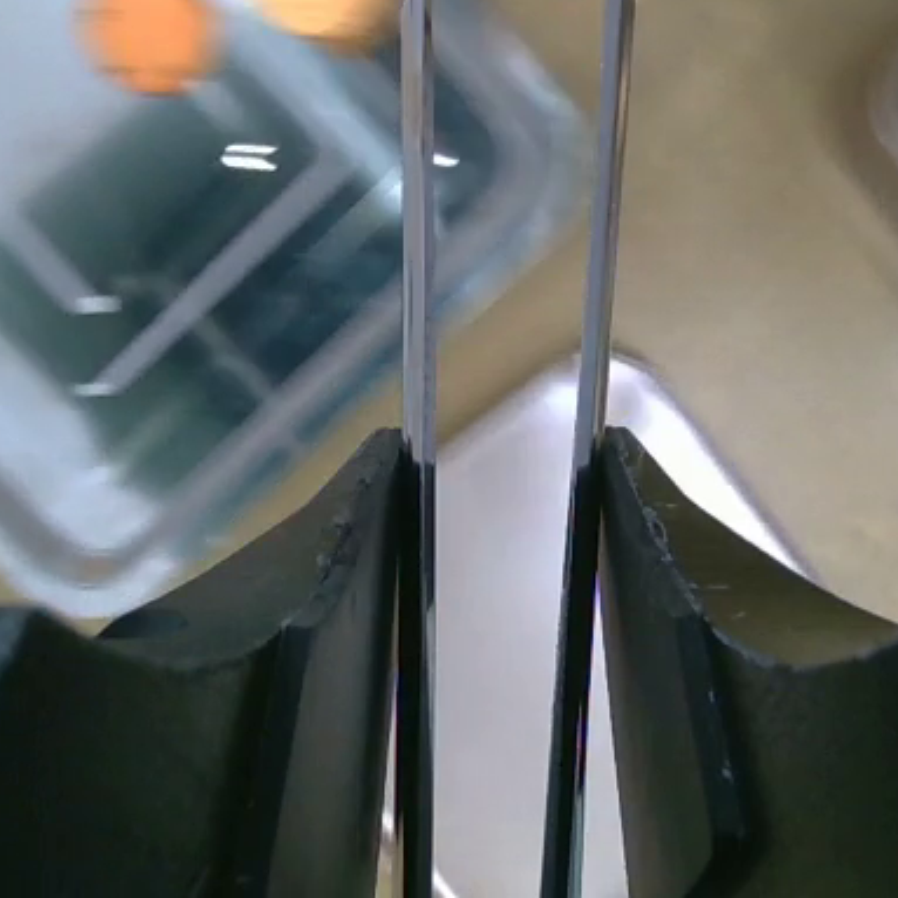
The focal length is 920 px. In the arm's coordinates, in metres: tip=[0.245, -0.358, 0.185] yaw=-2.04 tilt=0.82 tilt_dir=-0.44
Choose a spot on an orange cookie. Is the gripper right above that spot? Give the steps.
Orange cookie: at (148, 29)
Spot straight below the gripper: (528, 360)
Error right in the picture ≈ -0.129 m
Error up in the picture ≈ 0.114 m
Picture right, in the arm's axes = (cos(yaw), sin(yaw)) = (cos(-2.04), sin(-2.04)) = (-0.452, -0.892)
Picture up, in the arm's axes = (-sin(yaw), cos(yaw)) = (0.892, -0.452)
Move = error right * picture right + error up * picture up = -0.129 * (-0.452, -0.892) + 0.114 * (0.892, -0.452) = (0.160, 0.064) m
Target = tip + move = (0.245, -0.358) + (0.160, 0.064) = (0.405, -0.294) m
Length of the move = sqrt(0.160^2 + 0.064^2) = 0.172 m
Lined up (within 0.02 m)? 0.172 >= 0.02, so no
